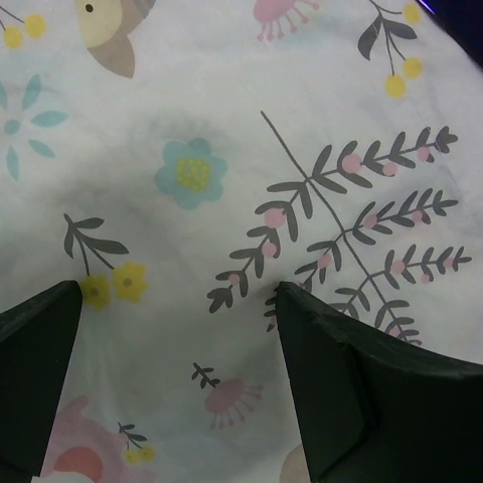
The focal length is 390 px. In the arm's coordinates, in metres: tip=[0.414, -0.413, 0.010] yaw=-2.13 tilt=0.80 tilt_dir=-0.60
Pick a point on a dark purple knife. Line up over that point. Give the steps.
Dark purple knife: pixel (474, 22)
Spot straight below the gripper: (176, 289)
Error right in the image ~ 0.110 m
Error up in the image ~ 0.099 m
Image right, in the arm's axes = (cos(yaw), sin(yaw)) = (cos(-2.13), sin(-2.13)) = (-0.531, -0.848)
Image up, in the arm's axes = (-sin(yaw), cos(yaw)) = (0.848, -0.531)
Move = error right * image right + error up * image up = 0.110 * (-0.531, -0.848) + 0.099 * (0.848, -0.531) = (0.026, -0.146) m
Goal = tip + move = (0.414, -0.413) + (0.026, -0.146) = (0.440, -0.559) m
Distance to move = sqrt(0.026**2 + (-0.146)**2) = 0.148 m
Lined up before the move (within 0.02 m)? 0.148 >= 0.02, so no
